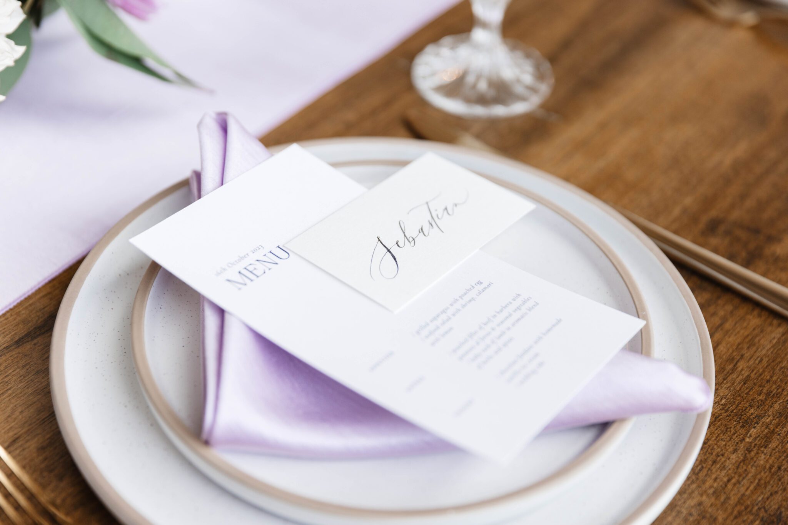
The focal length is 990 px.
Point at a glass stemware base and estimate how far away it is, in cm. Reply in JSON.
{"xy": [481, 77], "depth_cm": 50.2}
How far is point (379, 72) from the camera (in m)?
0.505
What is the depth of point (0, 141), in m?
0.435
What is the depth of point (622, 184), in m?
0.431
